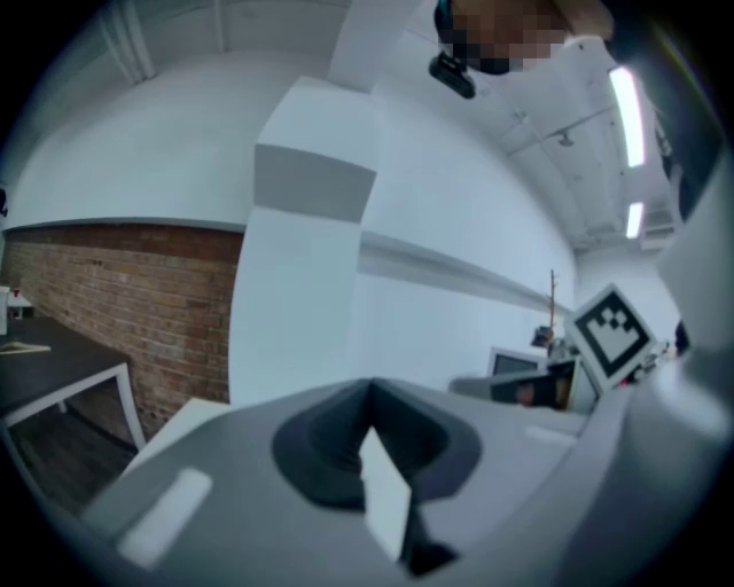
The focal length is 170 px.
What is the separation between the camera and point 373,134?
503 millimetres

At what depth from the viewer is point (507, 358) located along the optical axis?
768 mm

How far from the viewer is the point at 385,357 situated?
2.728ft

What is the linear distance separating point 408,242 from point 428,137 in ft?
2.738

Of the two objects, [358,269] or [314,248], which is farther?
[358,269]

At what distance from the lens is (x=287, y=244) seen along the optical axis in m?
0.535

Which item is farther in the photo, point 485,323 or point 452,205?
point 485,323

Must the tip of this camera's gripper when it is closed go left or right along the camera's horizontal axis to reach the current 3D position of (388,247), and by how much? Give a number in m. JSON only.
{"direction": "right", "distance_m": 0.088}

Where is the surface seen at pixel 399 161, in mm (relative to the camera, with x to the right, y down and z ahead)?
(160, -675, 753)

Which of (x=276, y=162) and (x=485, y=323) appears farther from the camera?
(x=485, y=323)

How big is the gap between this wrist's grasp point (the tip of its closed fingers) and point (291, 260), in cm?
52.7

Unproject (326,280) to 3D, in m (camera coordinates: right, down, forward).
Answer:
(-0.143, -0.041, 0.575)

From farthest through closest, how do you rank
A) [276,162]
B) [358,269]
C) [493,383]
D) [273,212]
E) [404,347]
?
[404,347], [358,269], [273,212], [276,162], [493,383]

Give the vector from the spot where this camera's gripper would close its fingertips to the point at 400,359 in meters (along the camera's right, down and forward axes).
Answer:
(0.161, 0.299, 0.752)

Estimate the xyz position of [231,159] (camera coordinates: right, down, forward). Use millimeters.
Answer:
(-573, -555, 497)

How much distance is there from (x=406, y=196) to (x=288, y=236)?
56.2cm

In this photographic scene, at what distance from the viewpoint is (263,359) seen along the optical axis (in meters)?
0.493

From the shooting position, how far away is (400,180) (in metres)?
0.743

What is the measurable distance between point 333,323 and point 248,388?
37.2 cm

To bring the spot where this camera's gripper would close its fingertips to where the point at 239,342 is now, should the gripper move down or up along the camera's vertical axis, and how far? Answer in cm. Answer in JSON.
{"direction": "down", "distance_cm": 10.8}

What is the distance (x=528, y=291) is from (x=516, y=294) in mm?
135

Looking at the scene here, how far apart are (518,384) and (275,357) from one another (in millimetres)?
602

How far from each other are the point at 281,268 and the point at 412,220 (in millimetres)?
589

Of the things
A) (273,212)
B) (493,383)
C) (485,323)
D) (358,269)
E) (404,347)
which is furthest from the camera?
(485,323)

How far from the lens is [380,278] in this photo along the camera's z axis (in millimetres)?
842

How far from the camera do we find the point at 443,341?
96.9 cm

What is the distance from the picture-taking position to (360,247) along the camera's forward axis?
81.4 centimetres
